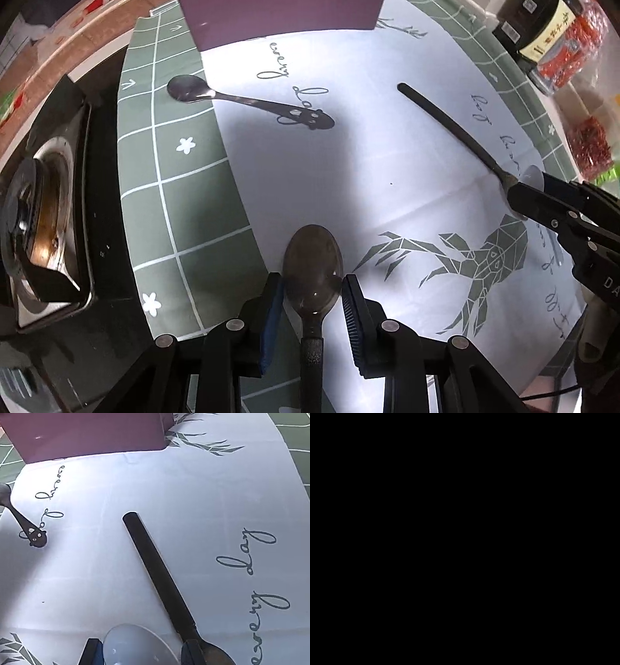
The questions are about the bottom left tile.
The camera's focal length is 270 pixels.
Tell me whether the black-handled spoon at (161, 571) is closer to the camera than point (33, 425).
yes
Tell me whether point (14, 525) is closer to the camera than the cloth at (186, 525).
no
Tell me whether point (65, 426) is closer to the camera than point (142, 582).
no
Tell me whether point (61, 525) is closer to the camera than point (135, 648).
no
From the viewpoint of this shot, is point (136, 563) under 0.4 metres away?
yes
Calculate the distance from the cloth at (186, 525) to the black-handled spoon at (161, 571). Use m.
0.043
